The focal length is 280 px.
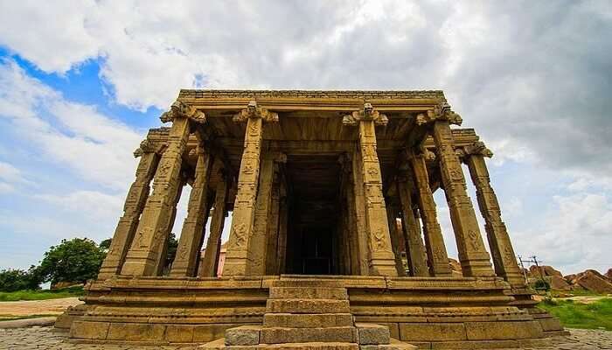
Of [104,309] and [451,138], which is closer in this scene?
[104,309]

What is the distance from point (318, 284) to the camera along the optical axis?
706 centimetres

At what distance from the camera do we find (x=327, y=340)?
4.88 metres

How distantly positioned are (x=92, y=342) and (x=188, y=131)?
7.02m

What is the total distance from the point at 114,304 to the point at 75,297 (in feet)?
98.1

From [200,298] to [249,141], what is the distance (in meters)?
5.45

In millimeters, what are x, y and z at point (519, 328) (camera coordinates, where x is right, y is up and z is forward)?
(5154, -3700, 6812)

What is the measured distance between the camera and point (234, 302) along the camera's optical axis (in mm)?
7027

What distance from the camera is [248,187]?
943 centimetres

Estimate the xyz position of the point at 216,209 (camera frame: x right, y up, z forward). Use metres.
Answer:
(-4.79, -1.85, 15.11)

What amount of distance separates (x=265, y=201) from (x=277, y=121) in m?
3.54

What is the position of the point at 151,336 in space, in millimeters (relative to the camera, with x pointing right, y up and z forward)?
(-3601, -3764, 6594)

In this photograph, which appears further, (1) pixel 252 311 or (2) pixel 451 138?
(2) pixel 451 138

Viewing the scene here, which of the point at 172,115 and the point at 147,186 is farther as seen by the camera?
the point at 147,186

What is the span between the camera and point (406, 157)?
1396 centimetres

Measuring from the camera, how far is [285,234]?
17078 mm

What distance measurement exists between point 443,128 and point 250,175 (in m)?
7.47

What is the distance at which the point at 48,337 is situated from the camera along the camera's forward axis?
25.5ft

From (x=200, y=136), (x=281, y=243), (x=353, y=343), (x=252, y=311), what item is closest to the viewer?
(x=353, y=343)

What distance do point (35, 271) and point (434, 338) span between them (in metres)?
50.3

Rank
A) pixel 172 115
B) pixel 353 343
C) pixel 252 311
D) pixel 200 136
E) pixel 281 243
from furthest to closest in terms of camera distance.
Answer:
pixel 281 243 → pixel 200 136 → pixel 172 115 → pixel 252 311 → pixel 353 343

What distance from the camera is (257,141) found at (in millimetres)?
10328

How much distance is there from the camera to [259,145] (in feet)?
33.7
